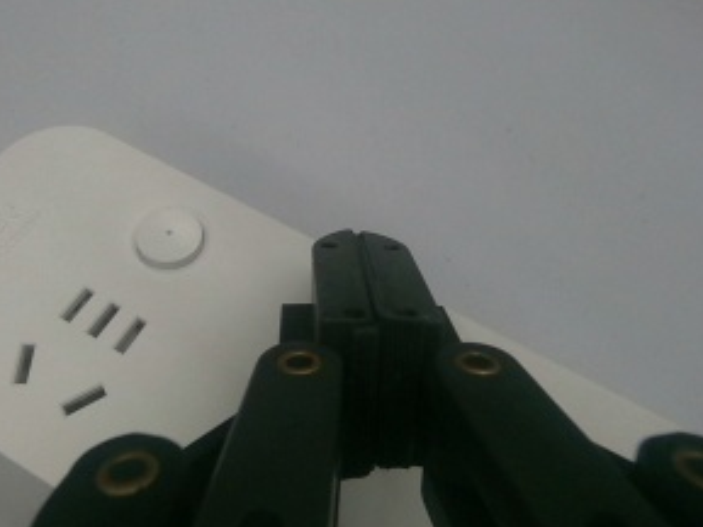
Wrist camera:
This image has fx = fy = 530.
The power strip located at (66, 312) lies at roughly 4.1 inches from the camera.
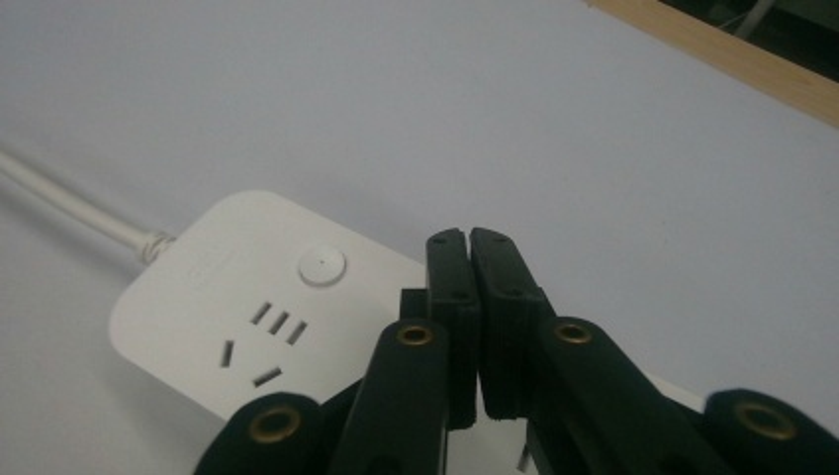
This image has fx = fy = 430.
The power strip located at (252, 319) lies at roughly 4.9 inches from the camera.
